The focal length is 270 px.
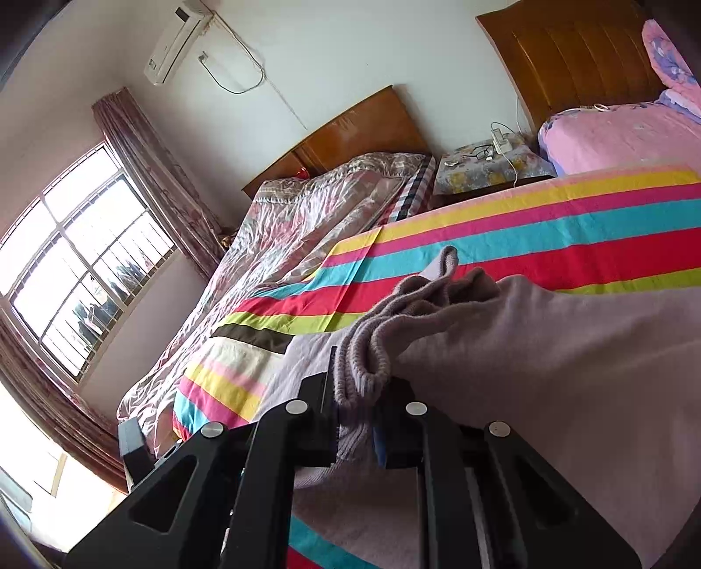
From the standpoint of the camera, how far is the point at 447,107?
3.805 feet

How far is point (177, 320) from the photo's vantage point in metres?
1.957

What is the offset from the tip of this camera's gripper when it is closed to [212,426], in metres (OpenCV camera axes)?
(-0.044, 0.005, -0.063)

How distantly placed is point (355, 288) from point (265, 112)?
5.836ft

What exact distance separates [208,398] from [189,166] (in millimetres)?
2600

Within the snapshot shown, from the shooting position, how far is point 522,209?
0.342 m

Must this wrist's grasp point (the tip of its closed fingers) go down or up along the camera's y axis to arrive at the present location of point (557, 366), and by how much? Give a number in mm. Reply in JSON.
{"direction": "down", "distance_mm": 25}

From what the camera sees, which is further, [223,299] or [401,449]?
[223,299]

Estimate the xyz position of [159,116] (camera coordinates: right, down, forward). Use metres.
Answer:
(-1.899, -1.710, 1.714)

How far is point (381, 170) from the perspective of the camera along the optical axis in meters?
1.344

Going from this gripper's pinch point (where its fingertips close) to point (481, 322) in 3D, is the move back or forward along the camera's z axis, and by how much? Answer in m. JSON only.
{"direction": "forward", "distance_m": 0.109}

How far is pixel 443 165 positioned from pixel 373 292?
43.98 inches

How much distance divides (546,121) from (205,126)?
241.5 centimetres

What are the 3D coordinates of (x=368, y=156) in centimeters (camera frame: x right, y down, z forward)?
(9.2, -76.9, 141.8)

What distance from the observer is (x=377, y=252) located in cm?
50.1

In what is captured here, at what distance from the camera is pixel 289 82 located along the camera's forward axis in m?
1.322

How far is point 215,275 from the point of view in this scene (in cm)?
161.9

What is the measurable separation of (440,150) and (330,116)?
71.6 centimetres

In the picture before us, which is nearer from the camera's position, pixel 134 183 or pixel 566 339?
pixel 566 339

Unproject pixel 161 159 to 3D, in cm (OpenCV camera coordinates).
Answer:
(-179.7, -122.6, 183.7)

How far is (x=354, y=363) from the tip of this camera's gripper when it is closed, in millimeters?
31

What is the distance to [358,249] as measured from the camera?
0.555 metres

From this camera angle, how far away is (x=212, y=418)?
0.402 m

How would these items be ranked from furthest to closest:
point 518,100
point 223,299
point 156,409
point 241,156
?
point 241,156 > point 223,299 > point 518,100 > point 156,409

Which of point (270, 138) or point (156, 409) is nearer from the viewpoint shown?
point (156, 409)

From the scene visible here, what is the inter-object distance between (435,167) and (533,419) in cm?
140.8

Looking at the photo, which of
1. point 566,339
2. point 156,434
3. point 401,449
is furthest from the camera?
point 156,434
